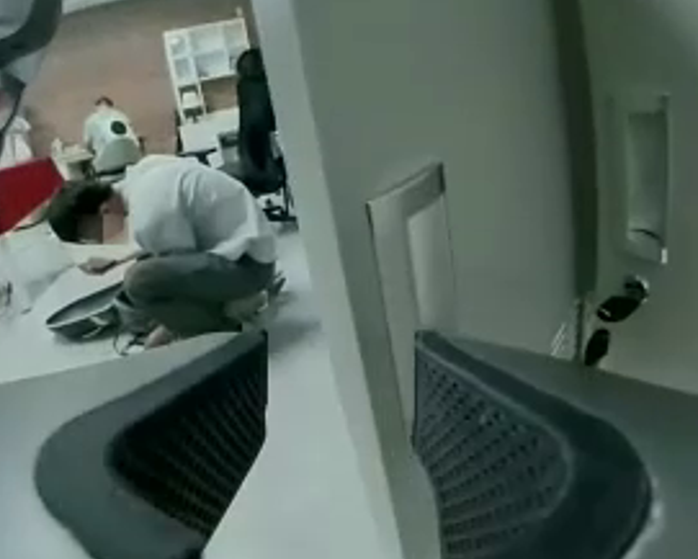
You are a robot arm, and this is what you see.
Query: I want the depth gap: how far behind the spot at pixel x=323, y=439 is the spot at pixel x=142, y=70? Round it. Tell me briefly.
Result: Close to 2.7 metres.
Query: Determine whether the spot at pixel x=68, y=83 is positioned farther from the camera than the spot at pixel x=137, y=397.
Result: yes
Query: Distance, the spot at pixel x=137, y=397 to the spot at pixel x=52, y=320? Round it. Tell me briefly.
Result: approx 2.0 metres
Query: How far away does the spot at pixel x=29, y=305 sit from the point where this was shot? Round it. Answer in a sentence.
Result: The depth is 1.9 metres.
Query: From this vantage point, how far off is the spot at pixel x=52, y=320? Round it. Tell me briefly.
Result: Approximately 1.6 metres.
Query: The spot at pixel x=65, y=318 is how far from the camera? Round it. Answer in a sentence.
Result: The camera is 1.6 metres from the spot at pixel x=65, y=318.
